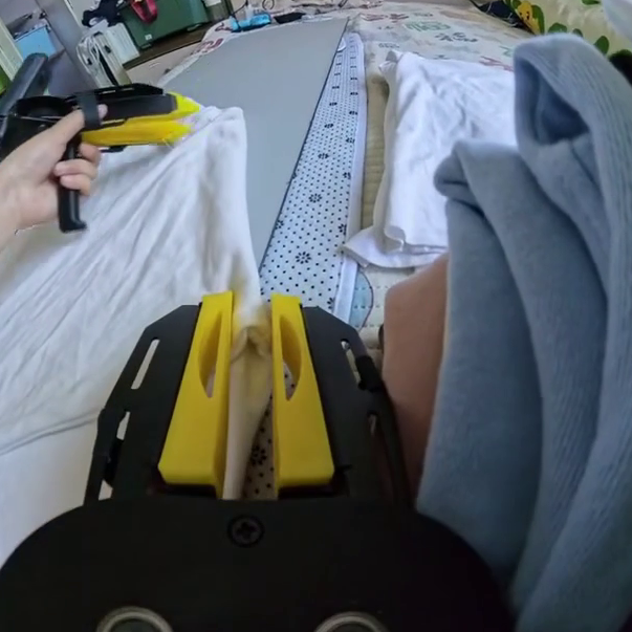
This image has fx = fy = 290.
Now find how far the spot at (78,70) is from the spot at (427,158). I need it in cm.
361.5
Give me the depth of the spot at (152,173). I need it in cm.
34.1
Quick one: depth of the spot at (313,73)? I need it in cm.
49.6
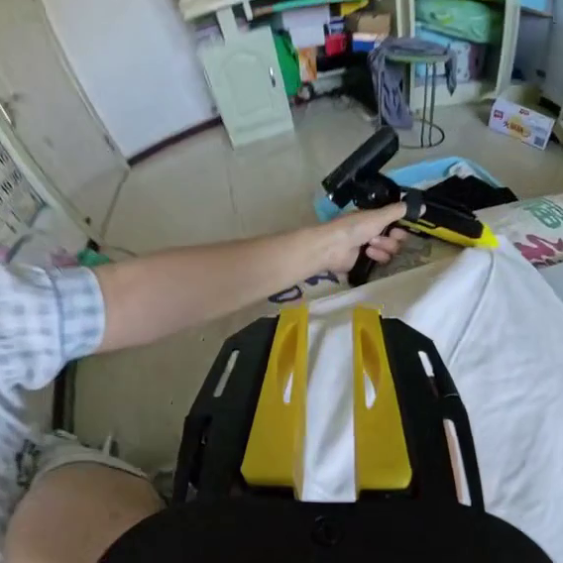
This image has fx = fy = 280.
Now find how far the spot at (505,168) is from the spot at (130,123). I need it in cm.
328.6
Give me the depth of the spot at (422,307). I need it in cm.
30.1
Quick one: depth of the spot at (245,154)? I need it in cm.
211.5
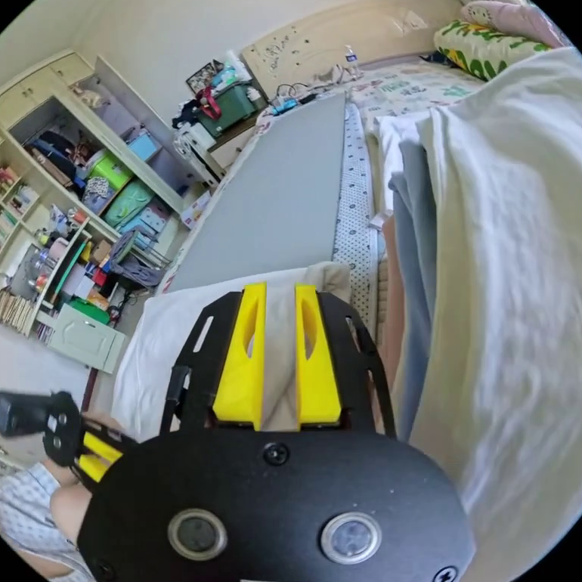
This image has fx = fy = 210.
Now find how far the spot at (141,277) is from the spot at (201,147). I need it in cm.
159.4
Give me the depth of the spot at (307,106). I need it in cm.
116.5
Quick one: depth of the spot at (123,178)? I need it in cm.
202.3
